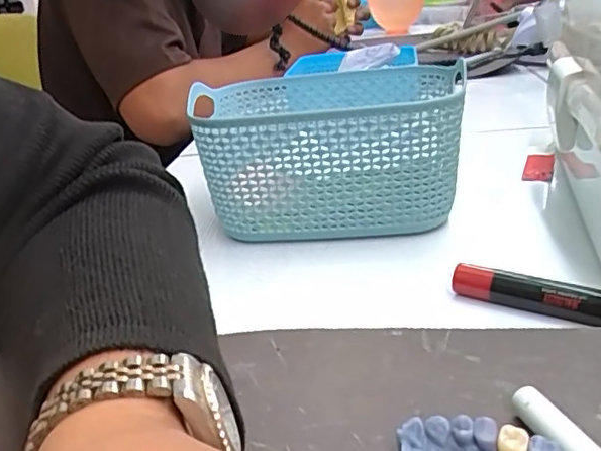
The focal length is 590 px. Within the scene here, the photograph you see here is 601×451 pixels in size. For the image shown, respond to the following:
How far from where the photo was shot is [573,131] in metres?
0.34

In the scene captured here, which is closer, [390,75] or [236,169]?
[236,169]

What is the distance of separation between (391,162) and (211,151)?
0.346ft

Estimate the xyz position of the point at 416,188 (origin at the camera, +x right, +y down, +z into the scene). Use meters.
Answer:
(0.067, -0.021, 0.340)

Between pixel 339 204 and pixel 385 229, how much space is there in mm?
32

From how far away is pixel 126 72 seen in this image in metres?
0.68

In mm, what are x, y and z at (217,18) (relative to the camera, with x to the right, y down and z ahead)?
(-153, -383, 1094)

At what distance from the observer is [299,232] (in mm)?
363

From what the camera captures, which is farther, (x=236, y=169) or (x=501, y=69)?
(x=501, y=69)

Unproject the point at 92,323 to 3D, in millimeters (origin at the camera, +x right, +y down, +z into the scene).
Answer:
(-62, 29, 177)

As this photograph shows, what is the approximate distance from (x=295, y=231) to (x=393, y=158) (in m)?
0.08

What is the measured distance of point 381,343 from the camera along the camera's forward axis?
258 millimetres

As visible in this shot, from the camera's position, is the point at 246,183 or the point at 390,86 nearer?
the point at 246,183

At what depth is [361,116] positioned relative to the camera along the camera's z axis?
31.8cm

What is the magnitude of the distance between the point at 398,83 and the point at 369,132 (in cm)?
11.8

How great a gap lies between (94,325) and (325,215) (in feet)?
0.64

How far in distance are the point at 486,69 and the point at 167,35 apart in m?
0.42

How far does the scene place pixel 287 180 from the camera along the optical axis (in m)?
0.34

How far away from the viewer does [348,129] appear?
32.4cm

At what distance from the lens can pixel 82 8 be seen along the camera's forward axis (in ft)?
2.28

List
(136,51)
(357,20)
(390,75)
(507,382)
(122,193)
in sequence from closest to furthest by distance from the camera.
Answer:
(507,382), (122,193), (390,75), (136,51), (357,20)

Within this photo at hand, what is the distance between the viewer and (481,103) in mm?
776

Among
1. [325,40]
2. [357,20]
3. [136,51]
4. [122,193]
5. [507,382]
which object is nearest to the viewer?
[507,382]
